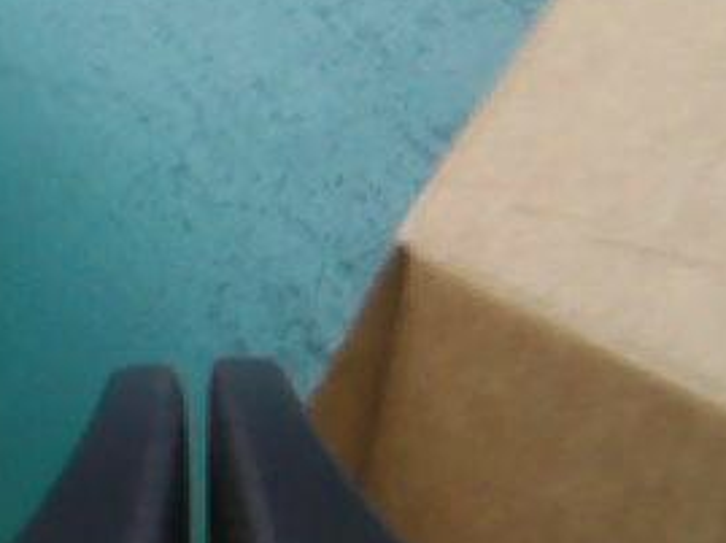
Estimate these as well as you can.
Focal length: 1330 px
Please tell me the depth of pixel (176, 263) as seen from the camera. (Unit: centimeters) Roughly is fine. Tell me briefly.
About 41 centimetres.
Guess how far pixel (87, 212) is from the lens. (Unit: centimeters) Roughly is fine. Tell me briefly.
Depth: 42 centimetres.
Tell which is farther away: pixel (103, 120) or pixel (44, 522). Tell me briefly.
Pixel (103, 120), it's more distant.
Distance, pixel (176, 263) to pixel (44, 522) (centimeters)? Roughly is fine. Tell me briefly.
Best guess: 32 centimetres.
What's the range from the camera to pixel (511, 36) (centimeters)? Roughly is fine. Tell me briefly.
Estimated at 41 centimetres.
Estimate the camera's range to pixel (184, 298). (Unit: centimeters) Roughly is fine. Tell me briefly.
Around 41 centimetres.
How far does the camera sit from pixel (457, 87) (centimeters)? Roughly is fine. Tell me briefly.
Depth: 41 centimetres.
